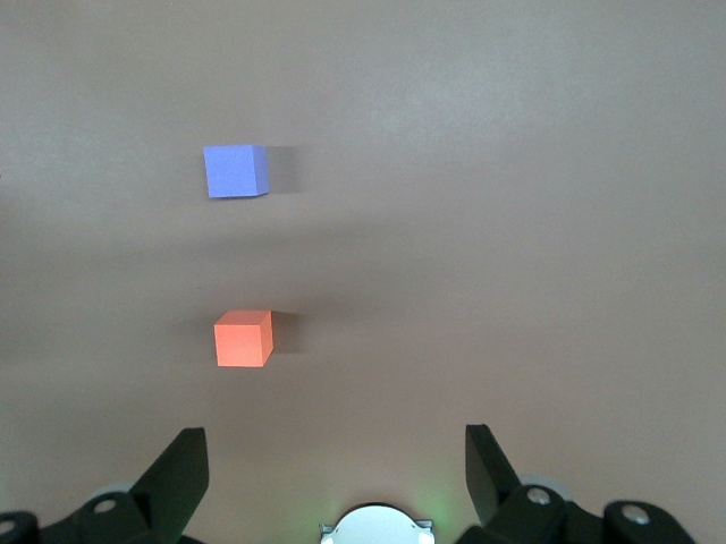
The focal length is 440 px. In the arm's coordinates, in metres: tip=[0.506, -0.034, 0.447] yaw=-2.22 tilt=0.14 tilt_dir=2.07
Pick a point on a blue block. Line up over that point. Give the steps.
Blue block: pixel (235, 167)
Where the gripper would land: (373, 237)
Error right in the image ≈ -0.162 m
Error up in the image ≈ 0.096 m
Image right, in the arm's axes = (cos(yaw), sin(yaw)) = (cos(-2.22), sin(-2.22)) = (-0.605, -0.797)
Image up, in the arm's axes = (-sin(yaw), cos(yaw)) = (0.797, -0.605)
Move = error right · image right + error up · image up = -0.162 · (-0.605, -0.797) + 0.096 · (0.797, -0.605) = (0.175, 0.071) m
Target = tip + move = (0.506, -0.034) + (0.175, 0.071) = (0.681, 0.037) m
Length of the move = √(0.175² + 0.071²) = 0.189 m
Lined up before moving (within 0.02 m)? 0.189 ≥ 0.02, so no
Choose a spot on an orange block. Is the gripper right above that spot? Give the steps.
Orange block: pixel (243, 331)
Where the gripper would land: (373, 237)
Error right in the image ≈ -0.171 m
Error up in the image ≈ -0.116 m
Image right, in the arm's axes = (cos(yaw), sin(yaw)) = (cos(-2.22), sin(-2.22)) = (-0.605, -0.797)
Image up, in the arm's axes = (-sin(yaw), cos(yaw)) = (0.797, -0.605)
Move = error right · image right + error up · image up = -0.171 · (-0.605, -0.797) + (-0.116) · (0.797, -0.605) = (0.011, 0.206) m
Target = tip + move = (0.506, -0.034) + (0.011, 0.206) = (0.517, 0.172) m
Length of the move = √(0.011² + 0.206²) = 0.206 m
Lined up (within 0.02 m)? 0.206 ≥ 0.02, so no
